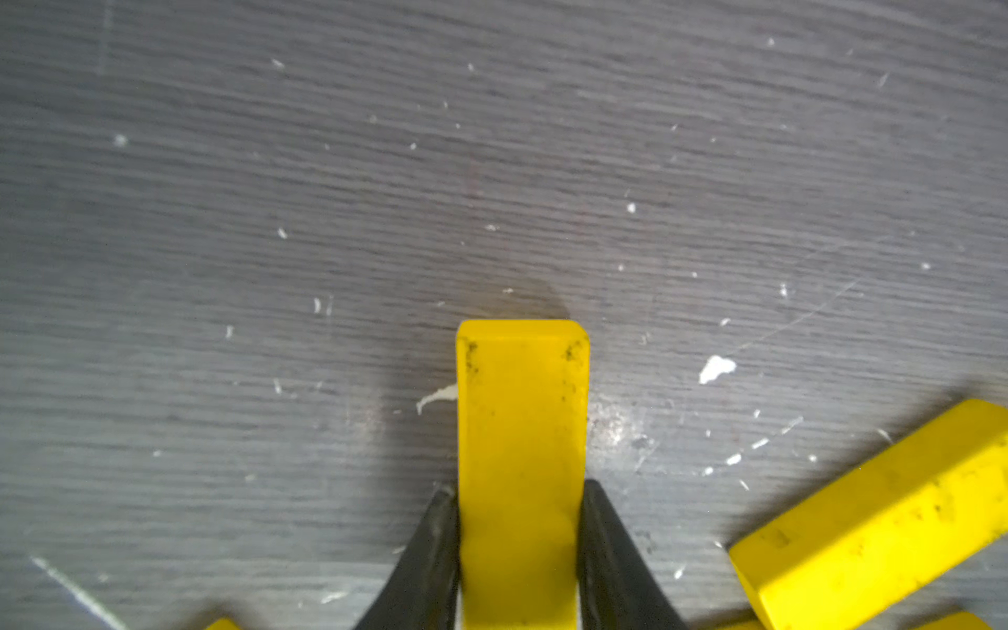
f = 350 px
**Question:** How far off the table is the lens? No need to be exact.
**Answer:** Approx. 8 centimetres

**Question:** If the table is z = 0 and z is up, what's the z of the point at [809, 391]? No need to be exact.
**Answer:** Approx. 0 centimetres

